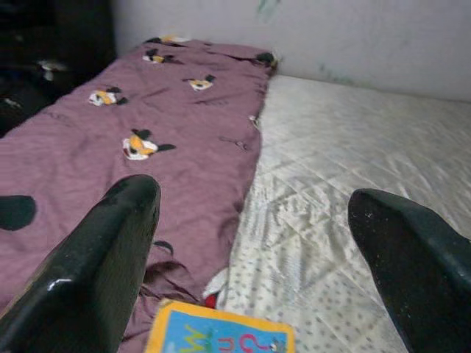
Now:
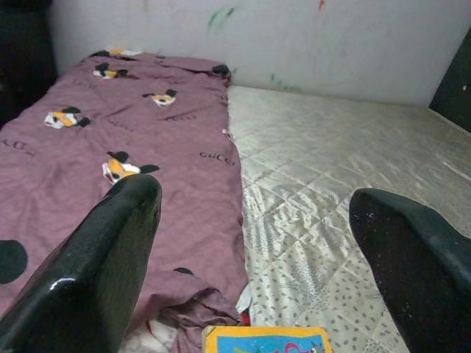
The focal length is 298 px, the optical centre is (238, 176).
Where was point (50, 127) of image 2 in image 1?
[91, 104]
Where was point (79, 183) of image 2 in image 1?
[99, 154]
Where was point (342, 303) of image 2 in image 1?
[326, 306]
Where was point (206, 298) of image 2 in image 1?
[170, 272]
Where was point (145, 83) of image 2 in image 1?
[188, 68]
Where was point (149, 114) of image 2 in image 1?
[183, 97]
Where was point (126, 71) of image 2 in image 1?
[173, 57]
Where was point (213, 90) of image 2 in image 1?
[253, 78]
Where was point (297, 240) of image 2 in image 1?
[297, 233]
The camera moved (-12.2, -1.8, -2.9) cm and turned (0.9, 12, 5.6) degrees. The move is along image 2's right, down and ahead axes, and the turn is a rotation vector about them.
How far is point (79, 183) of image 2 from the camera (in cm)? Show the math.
Same point in image 1: (99, 154)
Lens distortion: small
Without the rotation = (99, 154) rotated by (-0.9, -12, -5.6) degrees = (12, 175)
Parallax in x = 12 - 79 = -67 px
Pixels from centre = 12 - 238 = -226 px
Depth = (focal length × move right - pixels from centre × move ahead) / parallax = (298 × (-12.2) - (-226) × (-2.9)) / (-67) = (-3635.6 - 655.4) / (-67) = -4291 / (-67) = 64.0 cm
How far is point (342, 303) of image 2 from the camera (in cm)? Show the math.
Same point in image 1: (326, 306)
Lens distortion: small
Without the rotation = (326, 306) rotated by (-0.9, -12, -5.6) degrees = (274, 300)
Parallax in x = 274 - 342 = -68 px
Pixels from centre = 274 - 238 = 36 px
Depth = (focal length × move right - pixels from centre × move ahead) / parallax = (298 × (-12.2) - 36 × (-2.9)) / (-68) = (-3635.6 - (-104.4)) / (-68) = -3531.2 / (-68) = 51.9 cm
